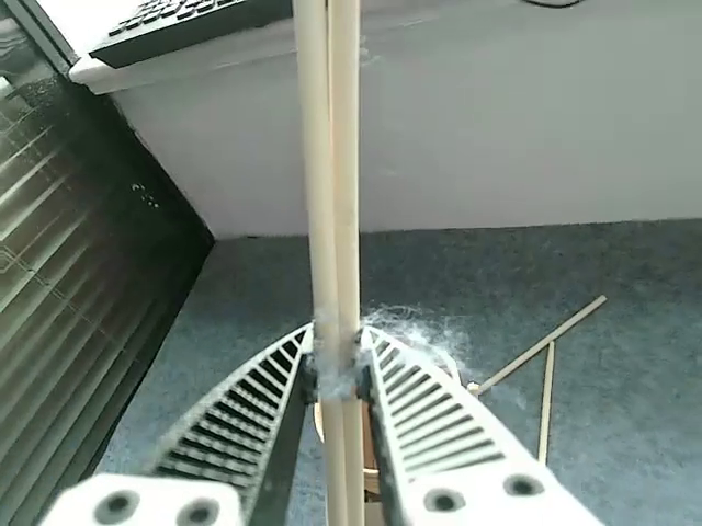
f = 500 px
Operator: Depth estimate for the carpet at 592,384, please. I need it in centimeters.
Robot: 42.6 cm.
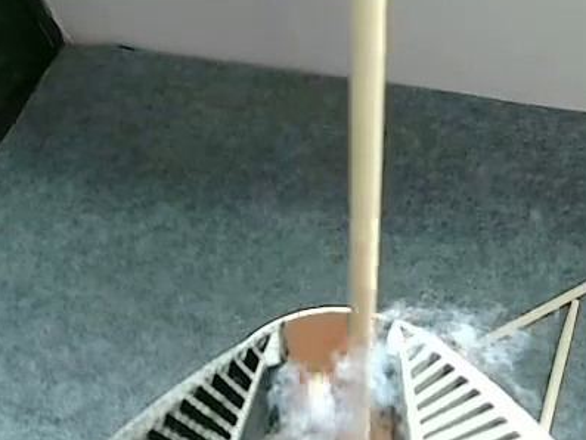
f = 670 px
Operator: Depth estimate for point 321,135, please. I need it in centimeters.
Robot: 47.8 cm.
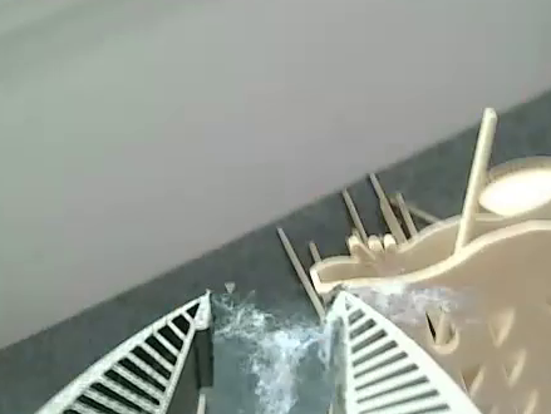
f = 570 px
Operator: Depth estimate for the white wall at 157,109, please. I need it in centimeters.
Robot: 47.7 cm.
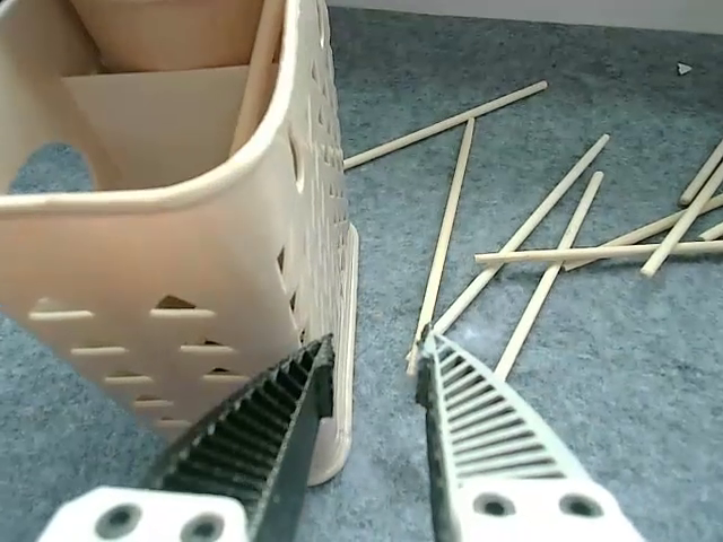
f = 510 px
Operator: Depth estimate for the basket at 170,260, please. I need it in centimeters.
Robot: 9.9 cm.
